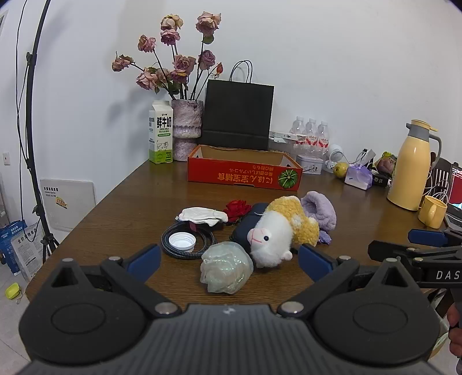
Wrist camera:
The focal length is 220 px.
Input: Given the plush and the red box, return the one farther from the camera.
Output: red box
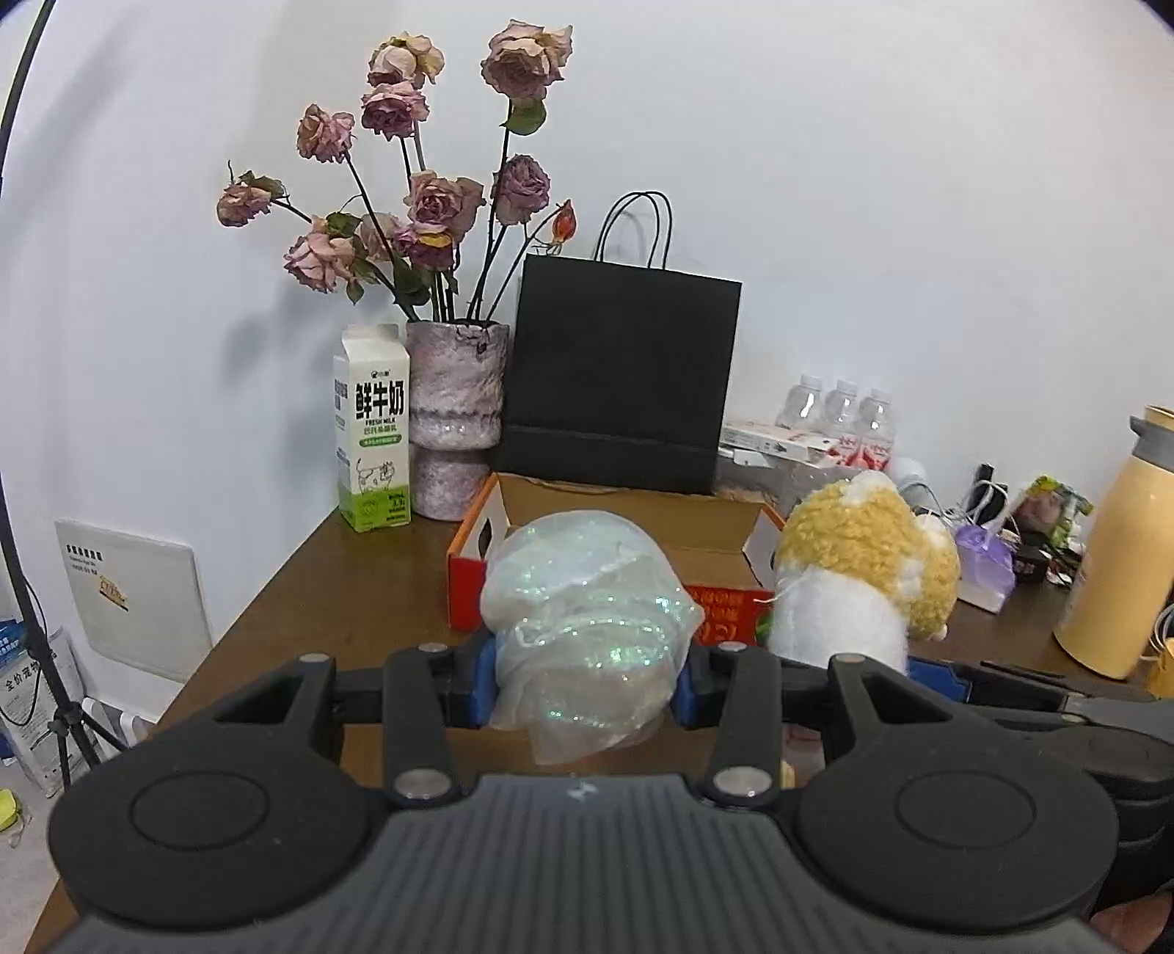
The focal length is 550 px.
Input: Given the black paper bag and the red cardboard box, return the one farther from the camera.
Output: black paper bag
